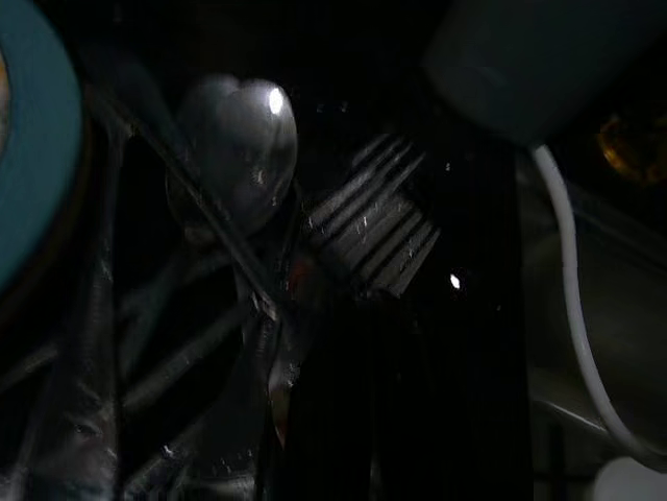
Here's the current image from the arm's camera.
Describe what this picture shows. A dimly lit, close-up view shows metal cutlery gathered together against a dark background, with a curved rim at the left edge and a thin curved piece on the right.
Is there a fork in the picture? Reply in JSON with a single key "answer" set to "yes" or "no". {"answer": "yes"}
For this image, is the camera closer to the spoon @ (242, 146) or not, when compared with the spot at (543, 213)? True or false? true
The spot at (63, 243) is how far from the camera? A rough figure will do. 5 inches
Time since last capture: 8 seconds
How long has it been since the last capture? It has been 8 seconds since the last capture.
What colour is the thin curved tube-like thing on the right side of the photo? It is white.
